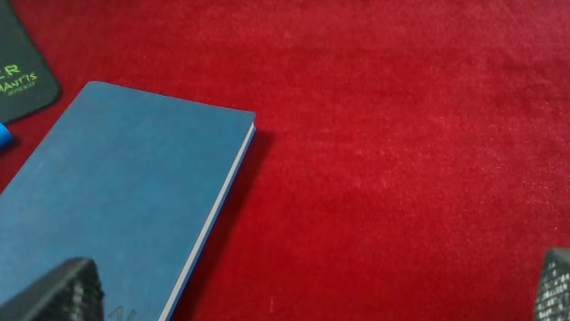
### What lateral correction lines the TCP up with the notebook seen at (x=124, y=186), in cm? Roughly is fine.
left 12 cm

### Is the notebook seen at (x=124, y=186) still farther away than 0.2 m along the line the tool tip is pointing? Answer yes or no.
yes

